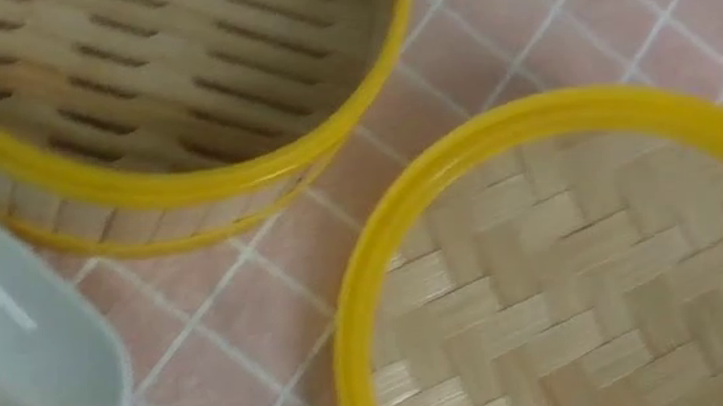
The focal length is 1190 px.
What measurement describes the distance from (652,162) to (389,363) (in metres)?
0.145

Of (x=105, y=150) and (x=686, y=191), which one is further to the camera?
(x=686, y=191)

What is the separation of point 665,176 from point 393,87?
129 mm

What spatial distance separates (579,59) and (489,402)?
0.617 ft

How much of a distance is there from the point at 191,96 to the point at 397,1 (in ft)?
0.305

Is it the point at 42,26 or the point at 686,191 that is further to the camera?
the point at 686,191

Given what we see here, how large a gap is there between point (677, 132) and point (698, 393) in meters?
0.113

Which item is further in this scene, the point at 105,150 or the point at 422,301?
the point at 422,301

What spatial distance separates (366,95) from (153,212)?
0.318 ft

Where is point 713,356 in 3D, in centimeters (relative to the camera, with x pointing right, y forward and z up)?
(14.9, 50.7, -6.5)

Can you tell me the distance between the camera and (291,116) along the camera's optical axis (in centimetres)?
49.9

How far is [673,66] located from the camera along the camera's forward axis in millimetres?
612

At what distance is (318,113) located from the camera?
500mm

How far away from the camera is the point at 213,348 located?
485 millimetres

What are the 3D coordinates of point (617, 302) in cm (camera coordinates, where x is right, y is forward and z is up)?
(11.1, 51.8, -4.3)

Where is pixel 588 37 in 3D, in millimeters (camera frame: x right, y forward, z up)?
(112, 603, 82)

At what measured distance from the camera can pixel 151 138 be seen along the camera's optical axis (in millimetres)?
478

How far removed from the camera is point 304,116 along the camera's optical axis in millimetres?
500

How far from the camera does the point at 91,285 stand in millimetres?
479

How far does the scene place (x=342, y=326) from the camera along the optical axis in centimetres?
49.4

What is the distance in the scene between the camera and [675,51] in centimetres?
61.6
